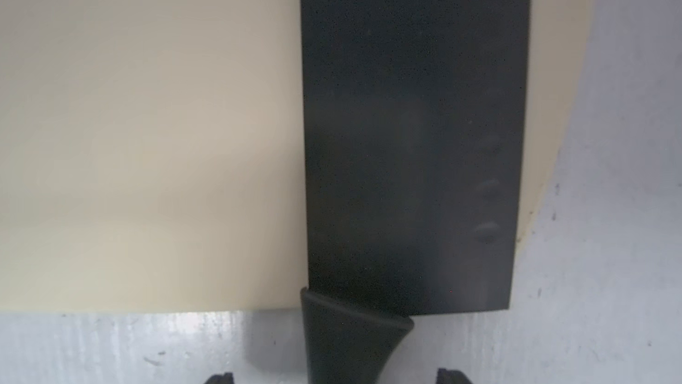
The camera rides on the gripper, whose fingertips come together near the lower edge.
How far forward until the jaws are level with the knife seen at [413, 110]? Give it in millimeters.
32 mm ahead.
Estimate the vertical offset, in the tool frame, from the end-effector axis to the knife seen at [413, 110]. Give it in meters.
The gripper should go 0.069 m up.
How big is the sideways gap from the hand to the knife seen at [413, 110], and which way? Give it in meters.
About 0.029 m to the right.
